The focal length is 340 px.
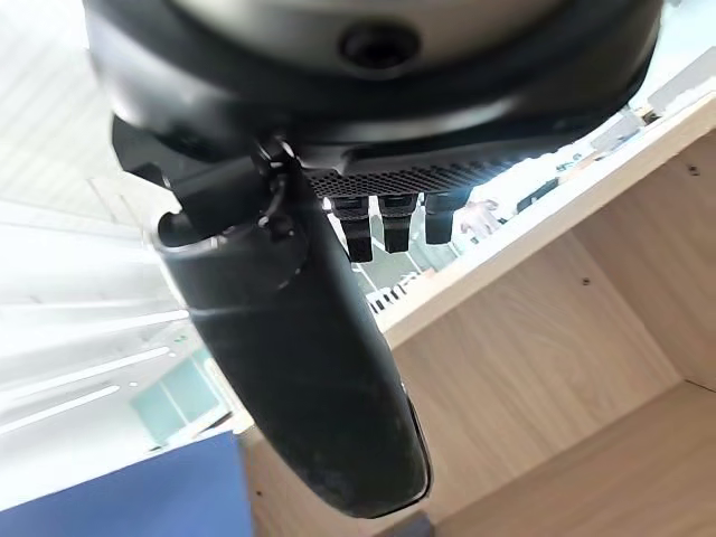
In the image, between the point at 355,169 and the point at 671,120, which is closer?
the point at 355,169

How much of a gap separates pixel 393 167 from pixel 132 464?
0.23m

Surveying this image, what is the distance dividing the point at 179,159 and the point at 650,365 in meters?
0.57

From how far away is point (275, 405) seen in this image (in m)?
0.06

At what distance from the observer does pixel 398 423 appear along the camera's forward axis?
0.07m

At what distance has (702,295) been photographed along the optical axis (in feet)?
1.01

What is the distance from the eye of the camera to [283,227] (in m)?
0.05

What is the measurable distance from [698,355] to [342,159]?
1.601ft

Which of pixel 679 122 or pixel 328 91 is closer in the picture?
pixel 328 91

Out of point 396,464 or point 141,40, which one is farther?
point 396,464

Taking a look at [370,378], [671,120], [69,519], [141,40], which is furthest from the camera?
[671,120]

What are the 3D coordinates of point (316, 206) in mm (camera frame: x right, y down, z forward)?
(-7, -13, 58)

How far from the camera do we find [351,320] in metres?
0.06

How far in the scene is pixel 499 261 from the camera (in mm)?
220

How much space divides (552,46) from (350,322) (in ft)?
0.16

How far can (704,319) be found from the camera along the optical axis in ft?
1.06

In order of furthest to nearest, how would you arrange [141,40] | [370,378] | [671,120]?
[671,120]
[370,378]
[141,40]

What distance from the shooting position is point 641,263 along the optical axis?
357 mm

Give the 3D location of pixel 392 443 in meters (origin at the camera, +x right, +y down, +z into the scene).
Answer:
(0.007, 0.034, 0.071)

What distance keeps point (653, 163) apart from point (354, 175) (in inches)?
9.51

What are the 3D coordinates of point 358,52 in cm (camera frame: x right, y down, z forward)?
(0.0, -2.9, 4.3)

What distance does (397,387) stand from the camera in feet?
0.23

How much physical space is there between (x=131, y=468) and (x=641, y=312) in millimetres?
525
